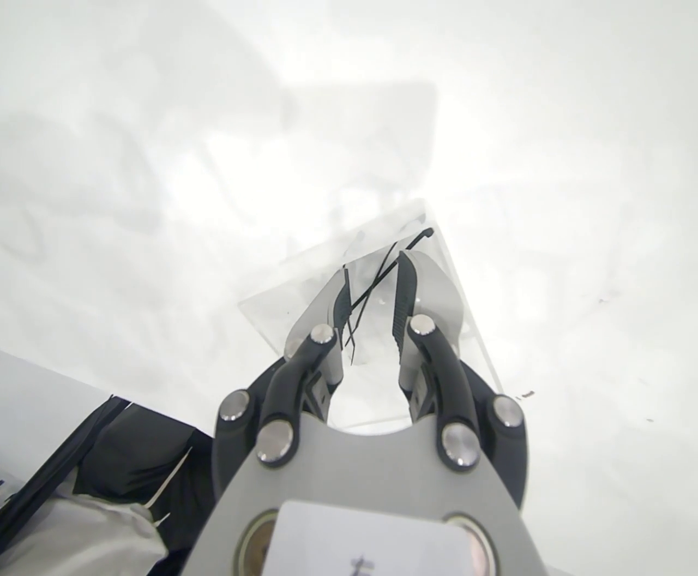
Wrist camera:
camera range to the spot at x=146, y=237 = 15.0 cm
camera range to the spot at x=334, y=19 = 9.3 cm
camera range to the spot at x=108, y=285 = 17.4 cm
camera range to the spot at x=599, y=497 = 19.6 cm
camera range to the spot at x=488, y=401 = 7.0 cm
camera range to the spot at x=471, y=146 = 10.4 cm
